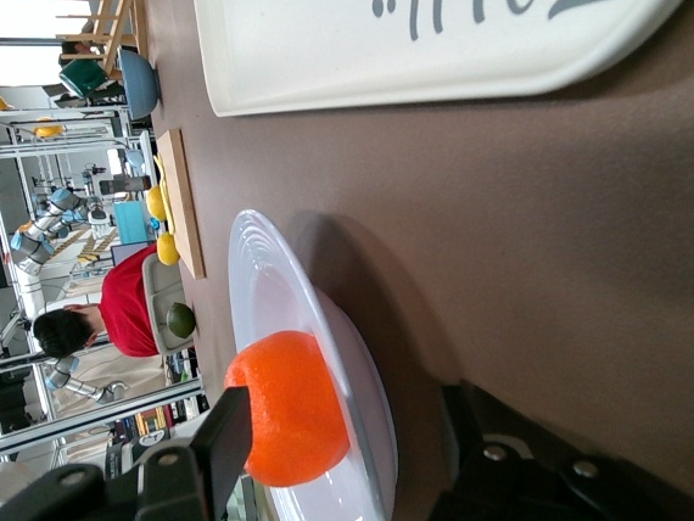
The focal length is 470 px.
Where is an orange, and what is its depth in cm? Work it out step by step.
Pixel: (301, 436)
Endpoints: (267, 337), (304, 482)
Span in pixels = sqrt((304 - 267)^2 + (482 - 337)^2) = 150 px
Real span: about 6.6 cm
Depth = focal length * real span / span in pixels = 470 * 6.6 / 150 = 20.7 cm
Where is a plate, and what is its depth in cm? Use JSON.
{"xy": [273, 297], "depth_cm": 27.7}
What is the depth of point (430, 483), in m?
0.183
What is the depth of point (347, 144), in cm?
19.8
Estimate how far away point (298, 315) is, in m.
0.266
